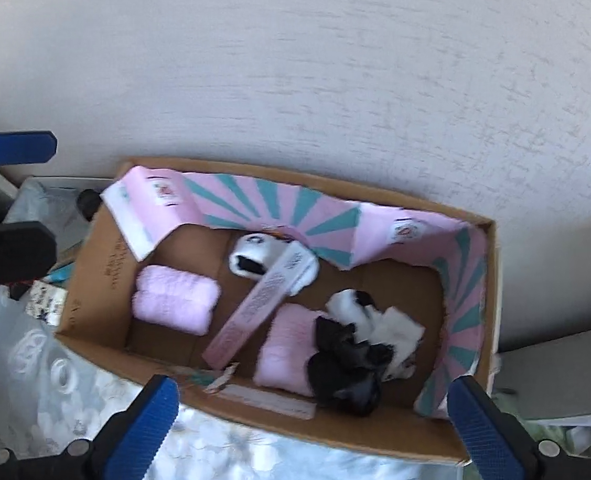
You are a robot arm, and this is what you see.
Need depth of point (x=196, y=442) from the camera. I need it in cm. Roughly is fine. 26
I'm wondering how far point (x=60, y=388) is from point (x=432, y=357). I need it in cm. Roughly is fine. 41
What's the range from the camera to point (x=432, y=357) (cm)? Roughly is fine. 26
